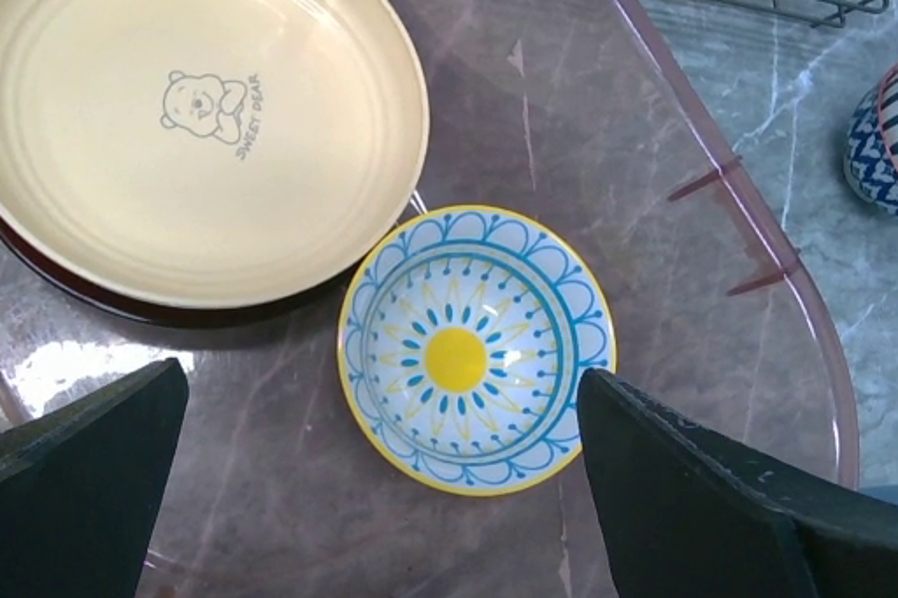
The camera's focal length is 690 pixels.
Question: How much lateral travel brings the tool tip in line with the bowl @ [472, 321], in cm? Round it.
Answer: Right: 4 centimetres.

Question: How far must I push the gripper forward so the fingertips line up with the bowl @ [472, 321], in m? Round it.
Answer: 0.12 metres.

